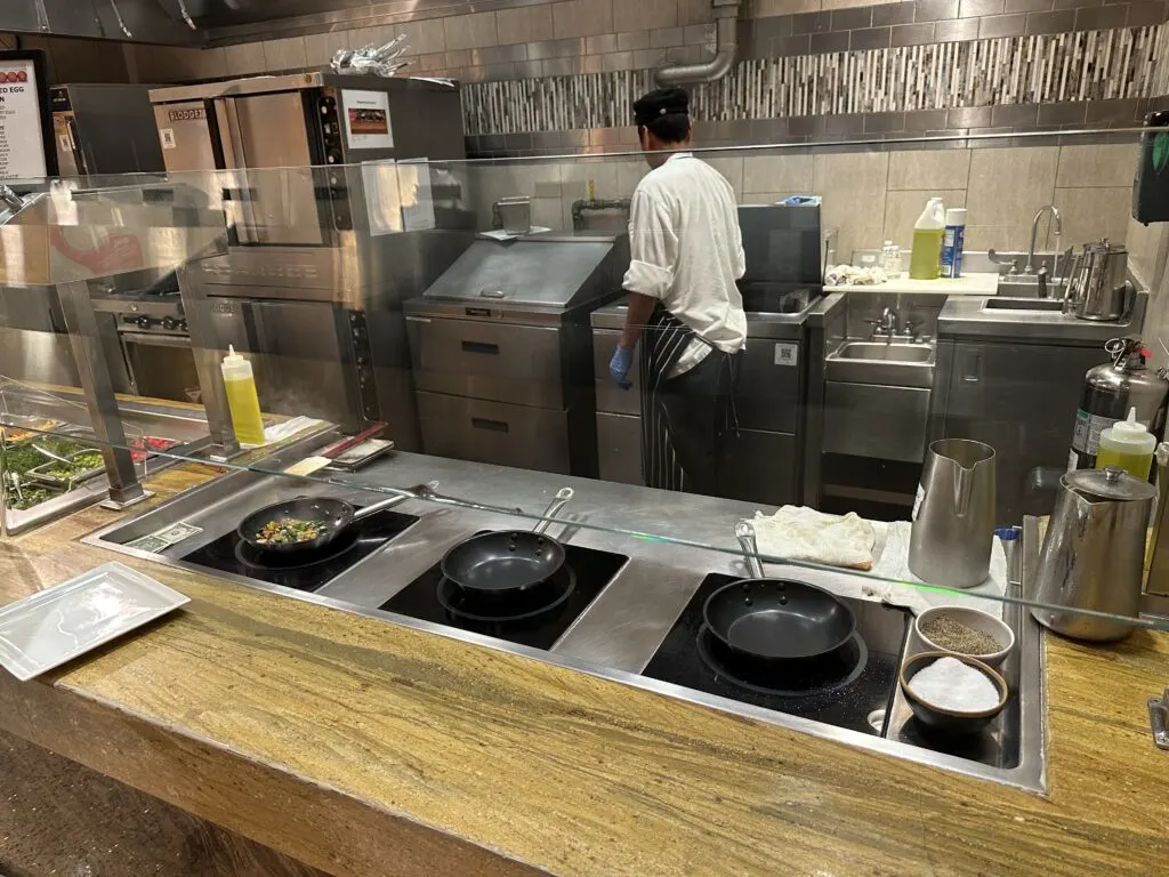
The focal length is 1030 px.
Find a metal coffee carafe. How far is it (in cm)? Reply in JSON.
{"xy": [1093, 553], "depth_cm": 126.1}
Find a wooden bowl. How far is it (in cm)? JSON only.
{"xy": [942, 714], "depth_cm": 124.7}
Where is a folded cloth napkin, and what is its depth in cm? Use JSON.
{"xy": [816, 537], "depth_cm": 145.3}
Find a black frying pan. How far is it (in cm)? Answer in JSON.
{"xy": [315, 514], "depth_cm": 187.5}
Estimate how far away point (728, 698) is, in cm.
135.6
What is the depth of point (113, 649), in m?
1.508
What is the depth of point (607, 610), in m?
1.570
